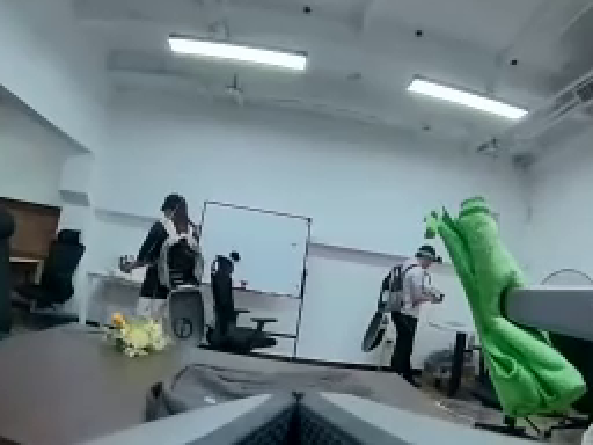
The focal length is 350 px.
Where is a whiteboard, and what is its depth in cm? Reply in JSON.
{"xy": [269, 242], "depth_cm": 367.6}
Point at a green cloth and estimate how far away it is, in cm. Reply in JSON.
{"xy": [531, 374], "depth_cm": 16.6}
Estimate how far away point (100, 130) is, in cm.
379.0
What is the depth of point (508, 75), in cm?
306.7
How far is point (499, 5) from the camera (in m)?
2.362
